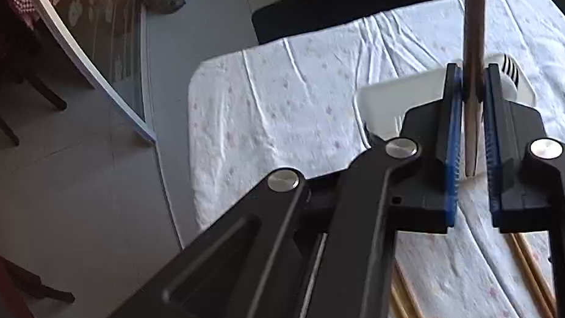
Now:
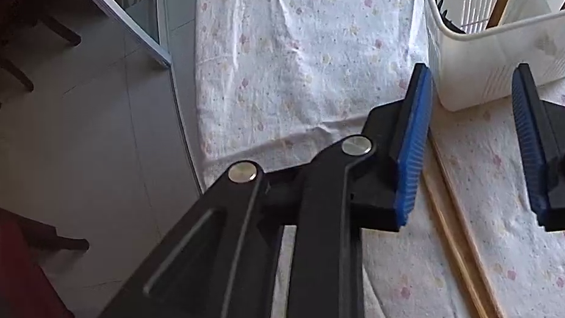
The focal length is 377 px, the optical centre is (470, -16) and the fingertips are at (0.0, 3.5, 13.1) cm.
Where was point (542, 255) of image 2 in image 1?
[472, 311]
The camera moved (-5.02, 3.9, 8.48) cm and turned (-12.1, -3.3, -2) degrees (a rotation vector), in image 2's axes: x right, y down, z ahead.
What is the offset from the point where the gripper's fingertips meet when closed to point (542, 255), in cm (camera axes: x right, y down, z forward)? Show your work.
In image 1: (472, 311)
Lens distortion: too large to triangulate
Estimated depth ~ 25.0 cm
Right of the camera ~ 6.0 cm
Down from the camera ~ 22.6 cm
Offset = (right, down, depth) - fingertips = (6.0, 22.6, 25.0) - (0.0, 3.5, 13.1) = (6.0, 19.1, 11.9) cm
Is that point where the fingertips would close? no
